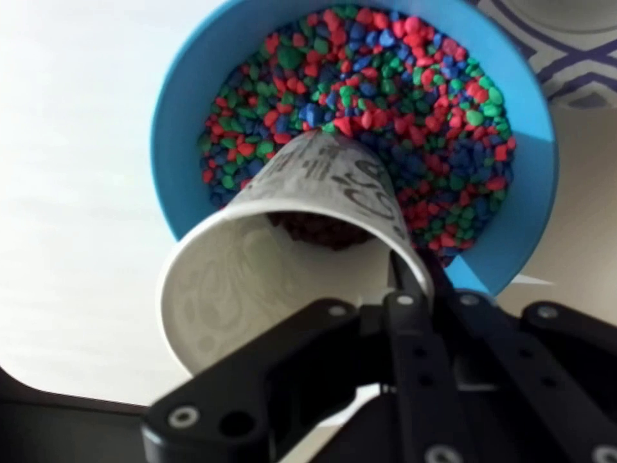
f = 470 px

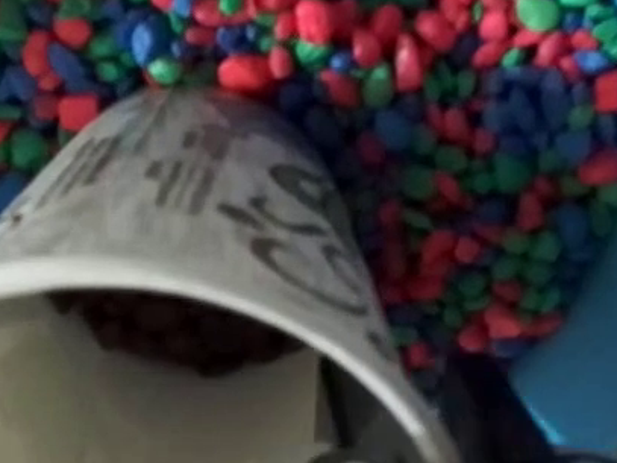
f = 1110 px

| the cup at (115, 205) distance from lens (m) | 0.148 |
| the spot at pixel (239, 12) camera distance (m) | 0.209 |
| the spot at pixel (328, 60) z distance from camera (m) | 0.214 |
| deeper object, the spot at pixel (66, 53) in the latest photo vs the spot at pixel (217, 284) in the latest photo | spot at pixel (66, 53) in the latest photo |
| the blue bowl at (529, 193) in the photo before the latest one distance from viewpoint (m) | 0.195 |
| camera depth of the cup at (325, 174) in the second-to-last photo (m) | 0.166 |
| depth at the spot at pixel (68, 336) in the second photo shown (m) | 0.226 |
